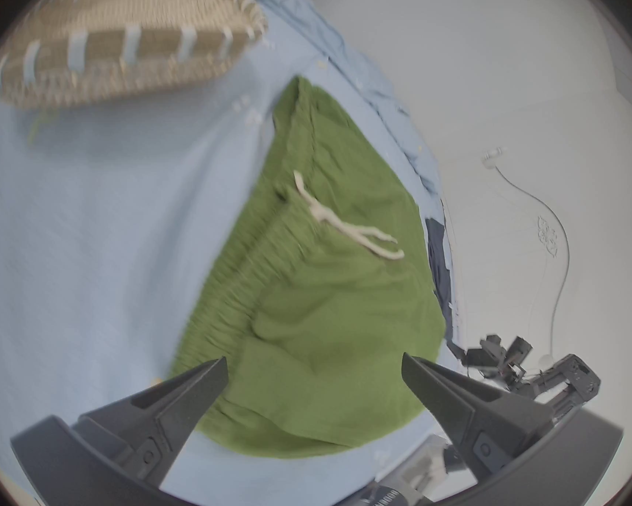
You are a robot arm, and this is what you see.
**Question:** The spot at (453, 143) and the spot at (212, 388): which is further from the camera?
**Answer:** The spot at (453, 143).

**Question:** Find the distance between the spot at (302, 393) and the spot at (341, 180). I need it in cm.
**Answer:** 19.5cm.

**Question:** i need the depth for the spot at (341, 180)
I need it in cm.
**Answer:** 18.9cm.

**Question:** Which one is less deep in the scene, the spot at (392, 244) or the spot at (188, 125)?
**Answer:** The spot at (188, 125).

**Question:** Could you estimate how far the spot at (315, 416) is from the camera in cm?
**Answer:** 12.4cm.

**Question:** Calculate the distance from the spot at (453, 143) to the spot at (212, 388). I need it in cm.
**Answer:** 202.6cm.

